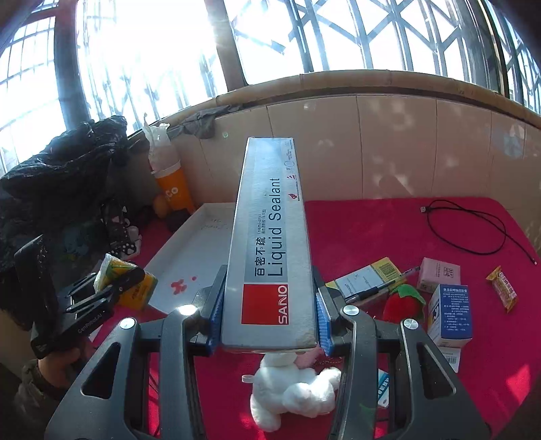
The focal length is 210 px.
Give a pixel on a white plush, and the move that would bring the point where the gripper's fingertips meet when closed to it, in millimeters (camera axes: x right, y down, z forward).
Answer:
(291, 389), offset (21, 121, 18)

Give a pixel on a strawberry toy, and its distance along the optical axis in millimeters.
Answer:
[404,303], 201 millimeters

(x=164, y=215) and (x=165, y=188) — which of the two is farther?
(x=164, y=215)

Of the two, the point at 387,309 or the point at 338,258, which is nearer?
the point at 387,309

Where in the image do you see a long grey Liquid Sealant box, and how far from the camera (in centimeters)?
(269,237), 11.2 centimeters

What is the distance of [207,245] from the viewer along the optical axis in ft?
1.511

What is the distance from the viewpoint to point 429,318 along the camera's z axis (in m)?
0.193

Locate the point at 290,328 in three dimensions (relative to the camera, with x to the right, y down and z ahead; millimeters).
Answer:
(10, 46, 80)

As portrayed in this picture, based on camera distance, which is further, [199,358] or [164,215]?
[164,215]

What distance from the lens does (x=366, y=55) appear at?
1.396ft

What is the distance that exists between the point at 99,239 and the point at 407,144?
890 mm

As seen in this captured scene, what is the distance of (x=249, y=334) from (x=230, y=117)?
48.0 cm

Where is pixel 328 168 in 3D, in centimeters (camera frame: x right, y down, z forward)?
(14.2, -12.4, 46.3)

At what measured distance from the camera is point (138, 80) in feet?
1.978

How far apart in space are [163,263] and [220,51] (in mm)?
611

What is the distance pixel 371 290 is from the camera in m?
0.246

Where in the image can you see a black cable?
[473, 230]

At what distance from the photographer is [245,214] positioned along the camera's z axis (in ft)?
0.404

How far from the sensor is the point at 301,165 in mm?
478

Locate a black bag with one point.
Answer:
[57, 183]

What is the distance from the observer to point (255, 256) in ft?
0.341

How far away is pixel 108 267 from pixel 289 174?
0.693 feet

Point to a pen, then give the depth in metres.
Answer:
[372, 291], 0.245 metres
